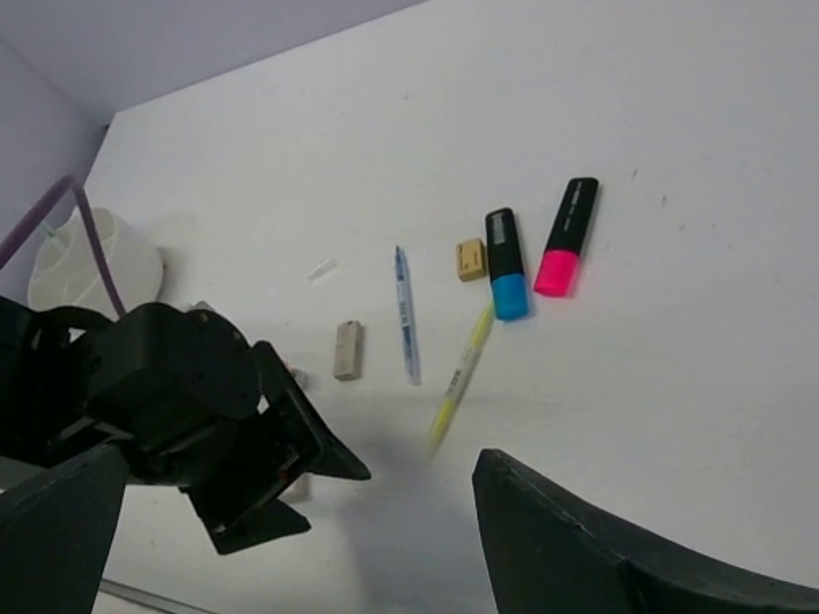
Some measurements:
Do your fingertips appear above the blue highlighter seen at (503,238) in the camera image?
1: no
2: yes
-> 1
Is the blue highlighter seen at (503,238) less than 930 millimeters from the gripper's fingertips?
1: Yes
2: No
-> 1
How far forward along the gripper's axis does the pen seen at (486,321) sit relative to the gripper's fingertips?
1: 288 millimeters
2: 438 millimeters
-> 1
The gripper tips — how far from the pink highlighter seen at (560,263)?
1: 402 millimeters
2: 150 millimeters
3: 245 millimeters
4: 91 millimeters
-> 1
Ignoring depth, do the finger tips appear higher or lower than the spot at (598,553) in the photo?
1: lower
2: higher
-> 2
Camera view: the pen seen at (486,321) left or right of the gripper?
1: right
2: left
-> 1
